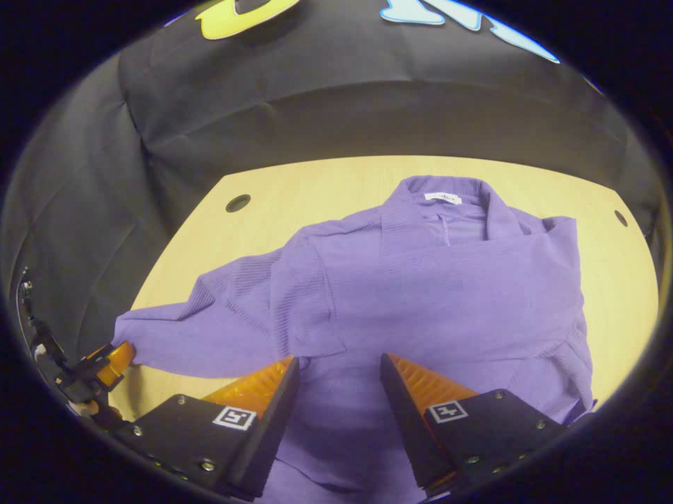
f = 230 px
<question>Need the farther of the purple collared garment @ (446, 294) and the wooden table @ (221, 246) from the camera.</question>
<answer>The wooden table.</answer>
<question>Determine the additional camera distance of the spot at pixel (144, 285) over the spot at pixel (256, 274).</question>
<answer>About 2.9 inches.</answer>
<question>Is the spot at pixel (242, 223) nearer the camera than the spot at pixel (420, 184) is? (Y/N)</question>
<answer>N.</answer>
